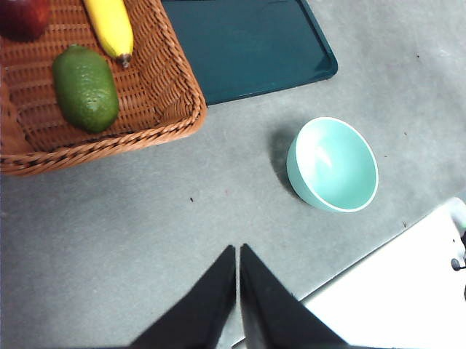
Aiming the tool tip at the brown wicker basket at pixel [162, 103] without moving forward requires 84 millimeters to the left and 17 millimeters up.
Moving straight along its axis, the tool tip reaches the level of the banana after 272 millimeters.
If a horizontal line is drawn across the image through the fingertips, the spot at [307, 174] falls above it.
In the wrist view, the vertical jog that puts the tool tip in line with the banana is 106 millimeters up.
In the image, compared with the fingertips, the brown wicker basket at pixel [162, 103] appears higher.
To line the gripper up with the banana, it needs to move 135 millimeters to the left.
